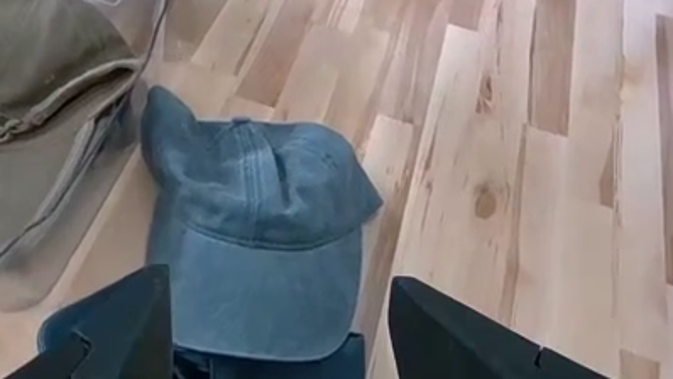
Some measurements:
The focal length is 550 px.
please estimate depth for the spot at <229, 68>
About 51.0 centimeters
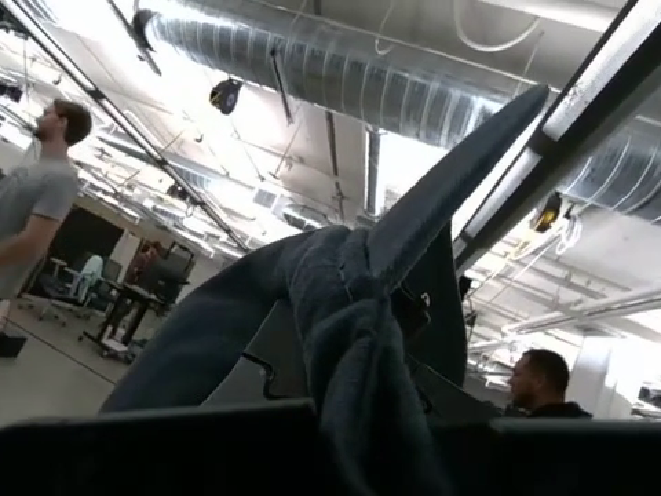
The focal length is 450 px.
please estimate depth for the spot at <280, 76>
About 269.4 centimeters
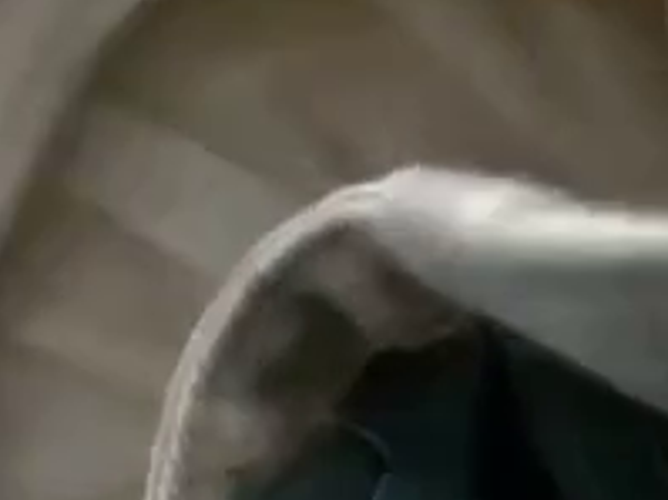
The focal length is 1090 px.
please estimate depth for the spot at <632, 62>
About 11.7 centimeters
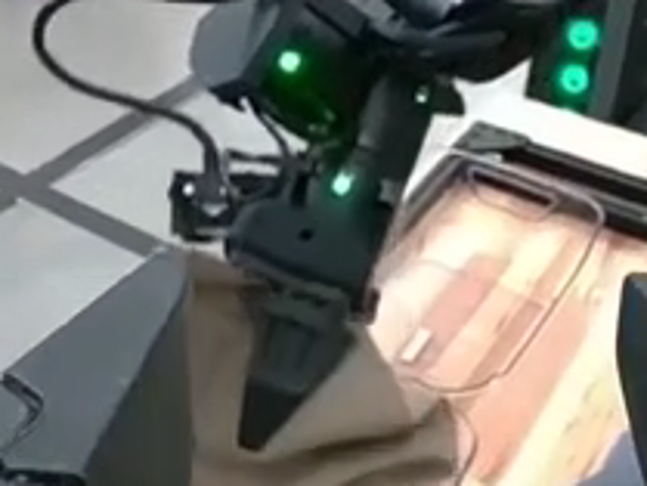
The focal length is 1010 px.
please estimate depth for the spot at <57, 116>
About 272.2 centimeters
